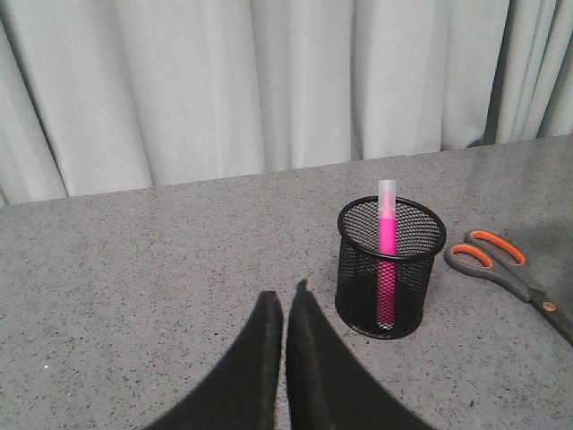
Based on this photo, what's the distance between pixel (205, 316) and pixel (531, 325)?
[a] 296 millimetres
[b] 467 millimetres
a
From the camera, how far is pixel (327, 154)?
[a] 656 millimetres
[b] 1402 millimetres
a
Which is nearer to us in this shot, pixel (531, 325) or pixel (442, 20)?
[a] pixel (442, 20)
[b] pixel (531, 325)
b
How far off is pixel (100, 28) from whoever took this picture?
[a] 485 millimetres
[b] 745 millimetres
a
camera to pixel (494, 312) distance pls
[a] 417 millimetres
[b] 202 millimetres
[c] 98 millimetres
a
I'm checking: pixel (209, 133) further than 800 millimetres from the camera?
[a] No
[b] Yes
a
